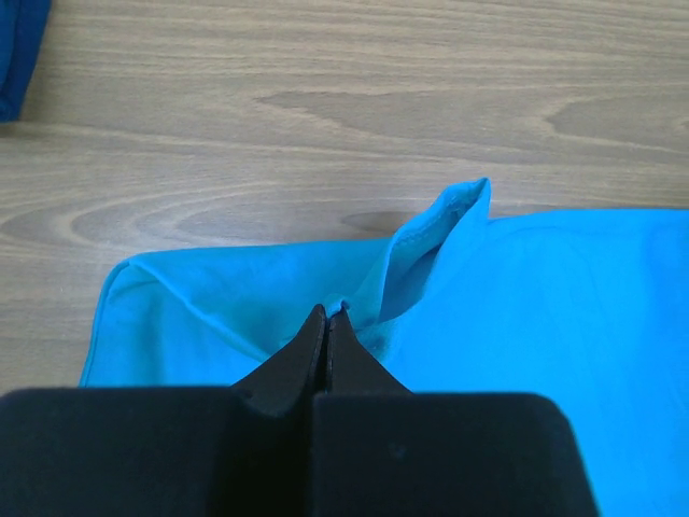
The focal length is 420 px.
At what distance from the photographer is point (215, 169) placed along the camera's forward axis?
24.7 centimetres

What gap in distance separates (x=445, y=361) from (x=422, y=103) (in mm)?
163

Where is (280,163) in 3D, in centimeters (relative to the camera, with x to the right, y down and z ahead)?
(-4.0, -6.0, 25.3)

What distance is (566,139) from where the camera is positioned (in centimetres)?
28.3

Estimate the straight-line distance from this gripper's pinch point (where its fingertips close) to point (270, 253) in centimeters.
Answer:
10.7

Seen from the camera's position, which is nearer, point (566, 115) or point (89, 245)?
point (89, 245)

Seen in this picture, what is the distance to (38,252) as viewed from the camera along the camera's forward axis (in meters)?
0.23

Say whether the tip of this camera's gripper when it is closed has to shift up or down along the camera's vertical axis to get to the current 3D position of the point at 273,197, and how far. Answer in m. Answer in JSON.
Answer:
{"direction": "up", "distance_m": 0.058}

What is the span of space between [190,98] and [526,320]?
9.78 inches

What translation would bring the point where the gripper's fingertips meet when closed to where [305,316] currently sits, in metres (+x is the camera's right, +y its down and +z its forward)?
(-0.018, 0.011, 0.090)

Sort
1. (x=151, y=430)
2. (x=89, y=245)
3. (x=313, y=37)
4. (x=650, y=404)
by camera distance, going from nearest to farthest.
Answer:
1. (x=151, y=430)
2. (x=89, y=245)
3. (x=313, y=37)
4. (x=650, y=404)

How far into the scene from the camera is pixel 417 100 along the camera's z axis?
10.54 inches

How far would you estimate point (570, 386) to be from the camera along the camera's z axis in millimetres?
272

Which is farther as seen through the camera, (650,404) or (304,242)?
(650,404)

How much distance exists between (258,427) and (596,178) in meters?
0.31

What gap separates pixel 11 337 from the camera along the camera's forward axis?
22.6 cm

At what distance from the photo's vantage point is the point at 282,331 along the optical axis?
0.768ft

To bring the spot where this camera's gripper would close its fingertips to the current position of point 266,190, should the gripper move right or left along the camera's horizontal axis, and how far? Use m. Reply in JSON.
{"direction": "left", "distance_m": 0.042}

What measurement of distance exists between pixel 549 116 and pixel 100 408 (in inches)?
12.34

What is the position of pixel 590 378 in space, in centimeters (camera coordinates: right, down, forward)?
(16.0, 7.5, 27.4)

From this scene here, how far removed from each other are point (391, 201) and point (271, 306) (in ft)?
0.32

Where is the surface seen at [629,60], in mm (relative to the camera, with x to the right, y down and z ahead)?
(198, -143, 293)

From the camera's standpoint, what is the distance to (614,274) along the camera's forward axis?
0.28 meters

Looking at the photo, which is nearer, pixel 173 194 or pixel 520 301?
pixel 173 194

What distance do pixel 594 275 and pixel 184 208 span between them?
10.43 inches

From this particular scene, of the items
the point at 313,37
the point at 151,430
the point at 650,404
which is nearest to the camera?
the point at 151,430

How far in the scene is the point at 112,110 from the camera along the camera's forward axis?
0.786ft
